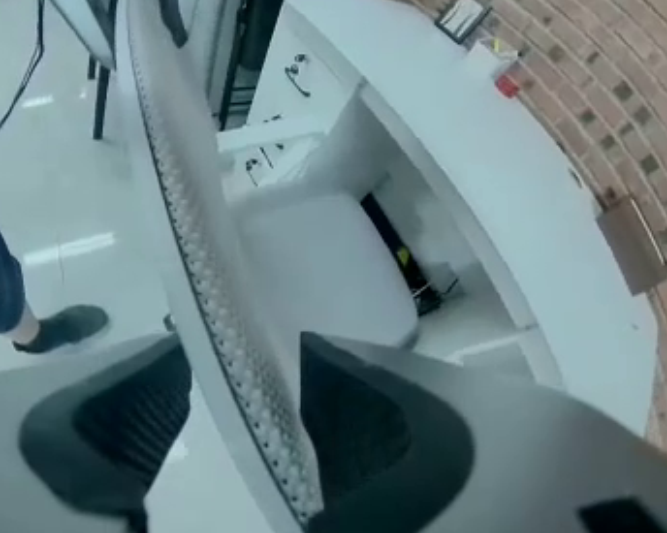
| the surface at x=412, y=198 depth value | 101.7 cm |
| the surface at x=146, y=283 depth value | 77.1 cm |
| the surface at x=4, y=165 depth value | 57.4 cm |
| the surface at x=55, y=305 depth value | 60.8 cm |
| the surface at x=355, y=183 depth value | 101.0 cm |
| the surface at x=388, y=198 depth value | 115.3 cm |
